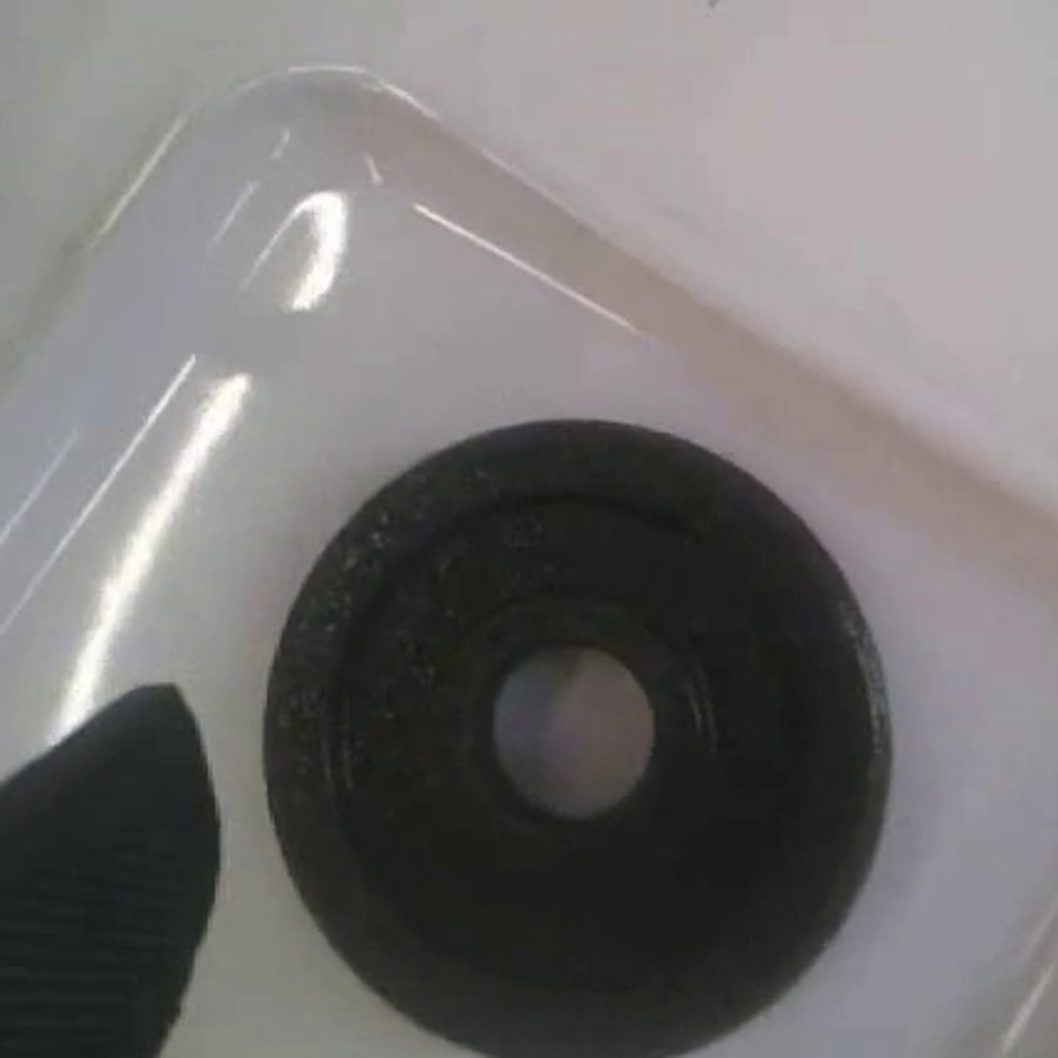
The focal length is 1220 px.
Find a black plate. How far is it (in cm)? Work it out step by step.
Position in the image: (752, 799)
Endpoints: (265, 745), (888, 745)
Size in pixels = 888 − 265 = 623 px
Real size ≈ 9.2 cm
Distance = focal length × real size / size in pixels = 1220 × 9.2 / 623 = 18.0 cm
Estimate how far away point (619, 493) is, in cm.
18.3
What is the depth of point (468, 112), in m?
0.21
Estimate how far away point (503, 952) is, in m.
0.17
